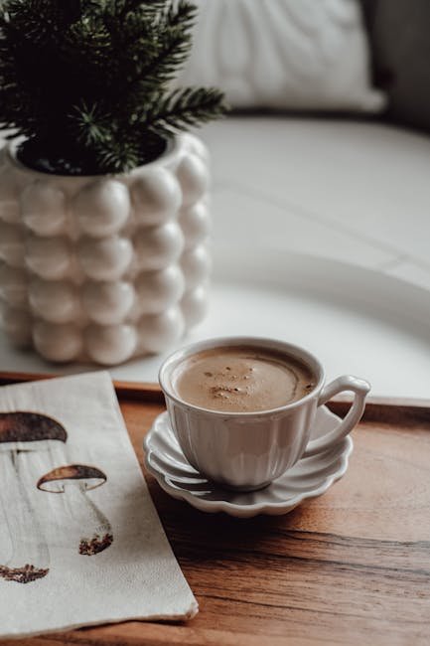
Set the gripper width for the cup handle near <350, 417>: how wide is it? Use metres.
about 0.025 metres
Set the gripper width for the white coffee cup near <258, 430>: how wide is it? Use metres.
about 0.080 metres
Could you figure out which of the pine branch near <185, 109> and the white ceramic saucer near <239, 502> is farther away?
the pine branch
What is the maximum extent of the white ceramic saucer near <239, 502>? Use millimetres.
about 108 millimetres
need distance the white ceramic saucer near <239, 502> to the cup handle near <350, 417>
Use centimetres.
about 7.6 centimetres
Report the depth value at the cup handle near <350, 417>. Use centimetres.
about 69.5 centimetres
